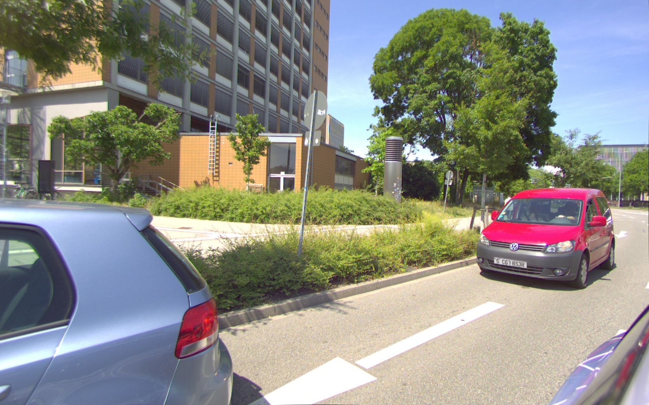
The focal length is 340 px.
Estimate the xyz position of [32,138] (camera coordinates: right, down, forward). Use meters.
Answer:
(-20.85, -4.20, 24.35)

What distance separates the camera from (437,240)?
8.01 m

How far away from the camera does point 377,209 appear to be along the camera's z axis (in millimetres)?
15810

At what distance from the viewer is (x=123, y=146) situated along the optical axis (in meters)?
19.1

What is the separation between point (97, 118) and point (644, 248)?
25.8m

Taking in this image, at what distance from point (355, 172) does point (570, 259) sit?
28.2 meters

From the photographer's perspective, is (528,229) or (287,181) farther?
(287,181)

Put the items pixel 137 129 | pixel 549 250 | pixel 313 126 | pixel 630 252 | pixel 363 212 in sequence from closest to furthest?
pixel 313 126, pixel 549 250, pixel 630 252, pixel 363 212, pixel 137 129

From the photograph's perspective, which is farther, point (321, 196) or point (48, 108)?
point (48, 108)

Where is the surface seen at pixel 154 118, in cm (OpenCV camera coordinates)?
(-1060, -495, 2151)

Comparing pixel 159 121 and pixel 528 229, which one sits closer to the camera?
pixel 528 229

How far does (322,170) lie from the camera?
84.5 ft

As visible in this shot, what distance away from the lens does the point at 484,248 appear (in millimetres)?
6594

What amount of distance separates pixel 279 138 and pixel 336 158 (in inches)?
289

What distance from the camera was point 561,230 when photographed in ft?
19.3

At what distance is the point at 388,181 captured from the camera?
17.5 metres

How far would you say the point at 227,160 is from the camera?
2363 cm

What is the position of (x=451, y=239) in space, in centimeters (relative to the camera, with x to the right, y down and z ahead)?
(309, 94, 791)

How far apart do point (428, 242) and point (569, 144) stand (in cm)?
1651

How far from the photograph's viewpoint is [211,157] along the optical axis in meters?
23.9

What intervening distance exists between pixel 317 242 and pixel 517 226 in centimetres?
381

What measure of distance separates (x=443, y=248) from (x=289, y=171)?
20279 mm

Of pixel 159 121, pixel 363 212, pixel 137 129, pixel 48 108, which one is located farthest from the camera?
pixel 48 108
